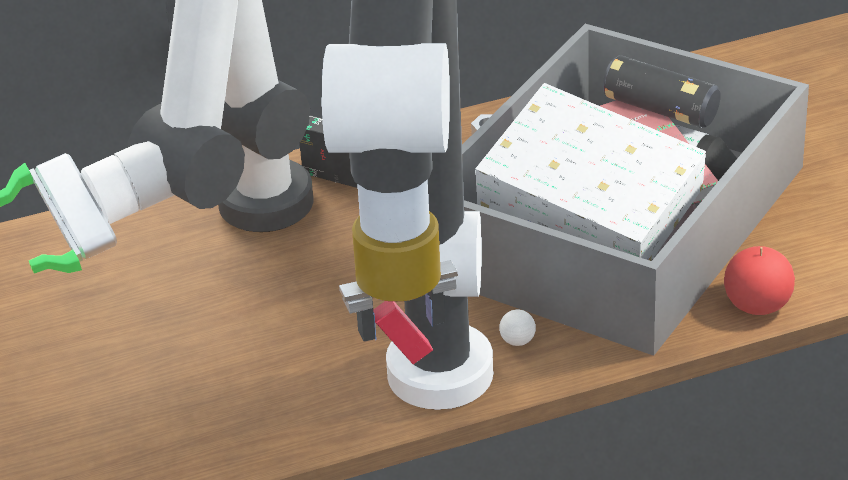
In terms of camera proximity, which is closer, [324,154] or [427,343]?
[427,343]

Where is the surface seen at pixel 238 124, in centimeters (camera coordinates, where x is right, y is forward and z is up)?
(-21.4, 238.4, 13.3)

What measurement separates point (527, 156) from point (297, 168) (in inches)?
12.91

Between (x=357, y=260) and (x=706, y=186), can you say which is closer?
(x=357, y=260)

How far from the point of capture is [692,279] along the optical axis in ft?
7.509

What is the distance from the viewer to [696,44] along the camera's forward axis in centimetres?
426.4

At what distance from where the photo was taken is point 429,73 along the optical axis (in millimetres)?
1624

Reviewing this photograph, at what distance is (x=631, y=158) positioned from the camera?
2310mm

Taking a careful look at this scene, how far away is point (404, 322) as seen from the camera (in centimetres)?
178.8

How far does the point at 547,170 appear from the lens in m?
2.305

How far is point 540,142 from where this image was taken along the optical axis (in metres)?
2.332

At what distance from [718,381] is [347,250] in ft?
3.883

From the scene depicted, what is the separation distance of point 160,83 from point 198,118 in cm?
204.8

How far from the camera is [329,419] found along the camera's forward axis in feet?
7.207

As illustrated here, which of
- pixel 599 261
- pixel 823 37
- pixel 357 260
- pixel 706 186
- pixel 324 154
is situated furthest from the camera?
pixel 823 37

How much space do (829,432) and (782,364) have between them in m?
0.178

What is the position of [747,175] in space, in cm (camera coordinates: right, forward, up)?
(36.8, 234.7, 7.3)
